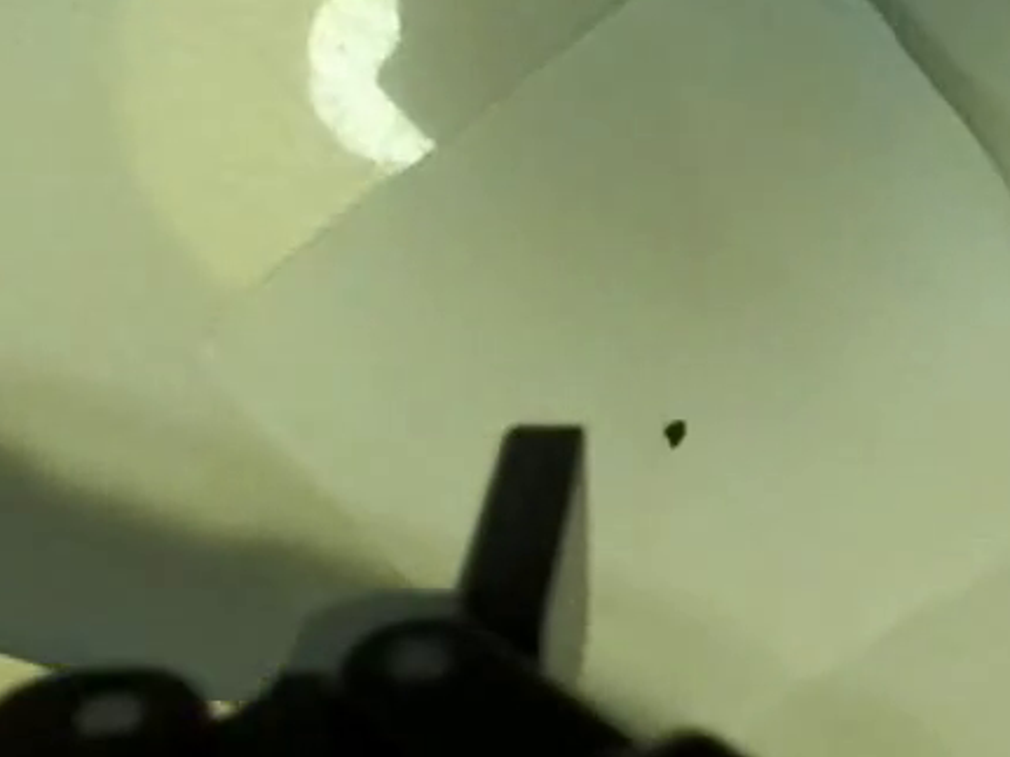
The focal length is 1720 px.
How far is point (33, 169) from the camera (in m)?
0.272
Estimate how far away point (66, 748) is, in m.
0.103
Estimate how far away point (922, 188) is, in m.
0.285
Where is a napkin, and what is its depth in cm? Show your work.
Position in the image: (708, 258)
Edge pixels: (494, 114), (878, 634)
Size in the image = sqrt((878 - 494)^2 + (634 - 114)^2) = 646 px
Physical size ≈ 11.7 cm
Depth = focal length * physical size / size in the image = 1720 * 11.7 / 646 = 31.2 cm
